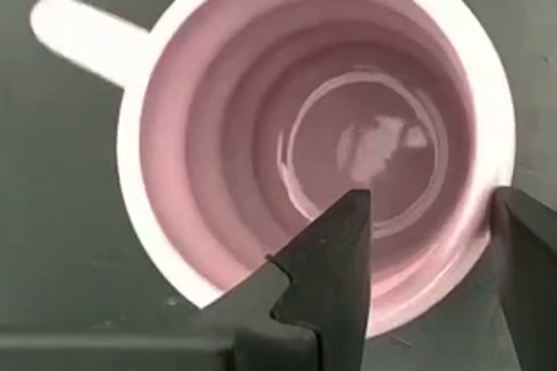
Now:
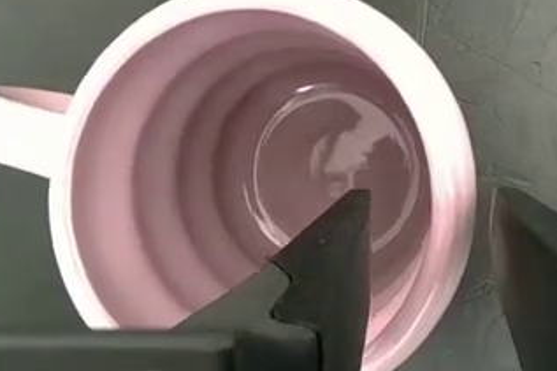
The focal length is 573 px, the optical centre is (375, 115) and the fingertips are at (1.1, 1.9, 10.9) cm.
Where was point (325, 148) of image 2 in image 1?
[353, 135]
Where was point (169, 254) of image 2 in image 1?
[222, 220]
